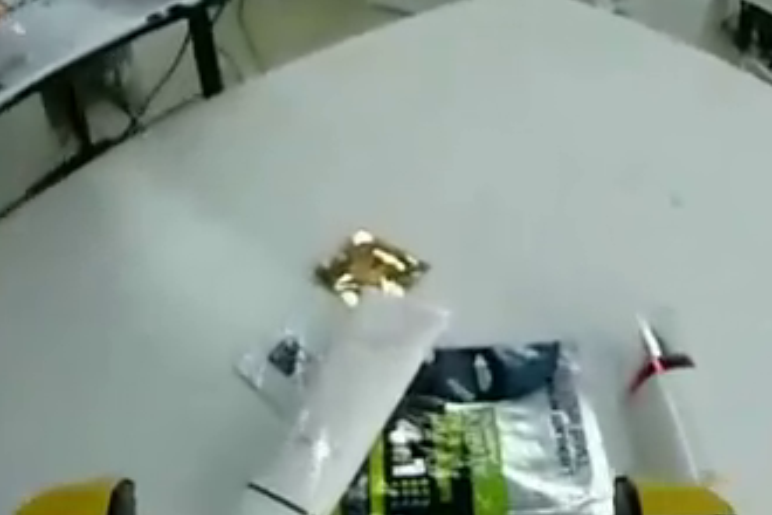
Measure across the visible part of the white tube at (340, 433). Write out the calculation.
True size ≈ 4.1 cm
Opposite edges: (302, 411), (369, 450)
Size in pixels = √((369 - 302)² + (450 - 411)²) = 78 px
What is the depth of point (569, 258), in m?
0.360
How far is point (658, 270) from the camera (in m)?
0.351
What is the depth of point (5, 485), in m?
0.230
